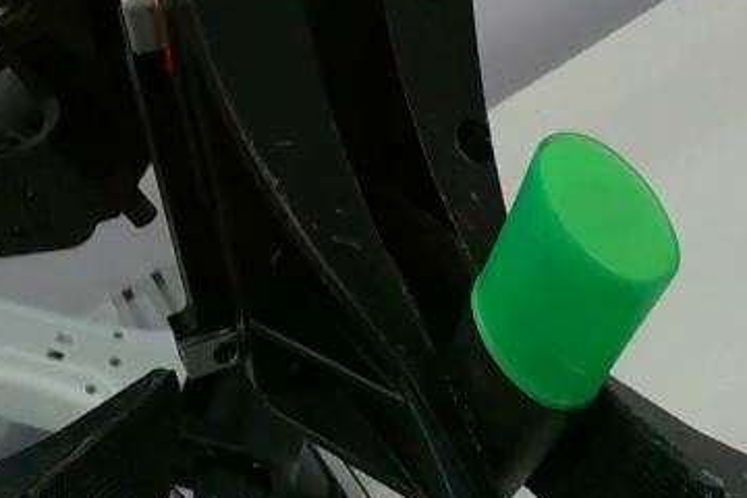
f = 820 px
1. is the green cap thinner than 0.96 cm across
Nope.
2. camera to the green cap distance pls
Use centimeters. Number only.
9.8
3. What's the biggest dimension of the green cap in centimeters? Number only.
3.4
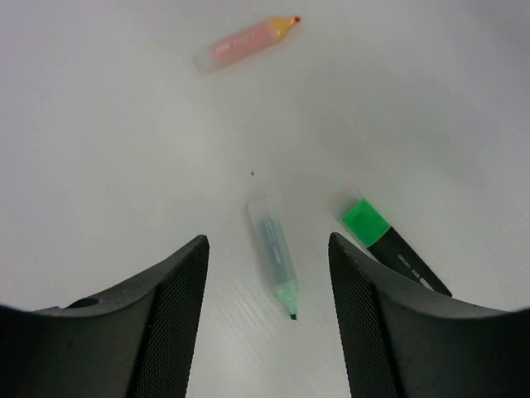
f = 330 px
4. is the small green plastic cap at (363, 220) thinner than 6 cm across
Yep.
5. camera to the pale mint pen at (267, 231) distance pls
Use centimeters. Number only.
28.4
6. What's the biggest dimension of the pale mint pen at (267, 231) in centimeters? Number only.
10.7
